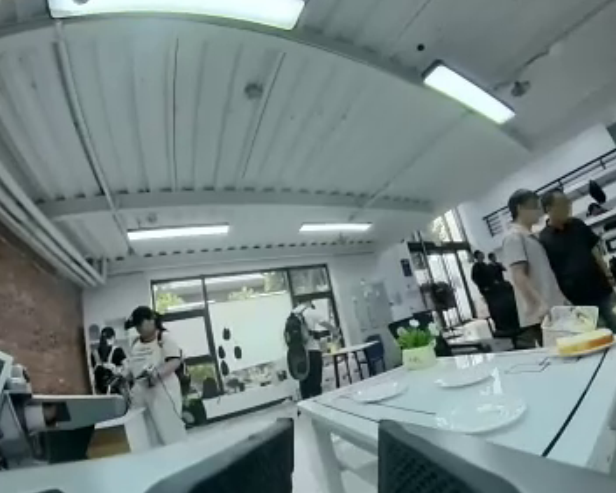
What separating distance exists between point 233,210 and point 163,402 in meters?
2.519

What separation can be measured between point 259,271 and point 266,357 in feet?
5.362

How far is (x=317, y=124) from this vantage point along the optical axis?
2.469 metres

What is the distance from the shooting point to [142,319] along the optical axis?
171.5cm

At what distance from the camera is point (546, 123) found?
2593 mm

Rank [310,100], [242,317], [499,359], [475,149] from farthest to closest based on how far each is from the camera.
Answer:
[242,317], [475,149], [310,100], [499,359]

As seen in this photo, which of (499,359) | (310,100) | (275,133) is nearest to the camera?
(499,359)

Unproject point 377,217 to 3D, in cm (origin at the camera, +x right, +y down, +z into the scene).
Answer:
(115.1, -50.2, 435.6)

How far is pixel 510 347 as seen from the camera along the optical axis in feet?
9.823

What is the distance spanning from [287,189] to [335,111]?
129.4 cm

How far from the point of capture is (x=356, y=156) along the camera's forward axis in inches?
118.43

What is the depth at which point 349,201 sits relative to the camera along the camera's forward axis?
12.410 ft

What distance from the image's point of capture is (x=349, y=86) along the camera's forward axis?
2091mm

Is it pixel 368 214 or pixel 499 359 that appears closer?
pixel 499 359

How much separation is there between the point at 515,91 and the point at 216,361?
5.294m

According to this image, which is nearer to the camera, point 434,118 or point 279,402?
point 434,118

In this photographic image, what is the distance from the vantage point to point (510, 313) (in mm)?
3003

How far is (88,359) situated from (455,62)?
5606 millimetres

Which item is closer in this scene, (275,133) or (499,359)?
(499,359)

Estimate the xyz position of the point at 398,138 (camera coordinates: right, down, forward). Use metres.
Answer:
(0.973, -1.219, 2.791)

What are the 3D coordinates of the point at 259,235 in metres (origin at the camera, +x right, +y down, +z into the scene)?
(-0.808, -0.199, 4.449)

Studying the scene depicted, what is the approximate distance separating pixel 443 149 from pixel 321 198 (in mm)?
1700

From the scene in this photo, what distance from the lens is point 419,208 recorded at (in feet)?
14.059
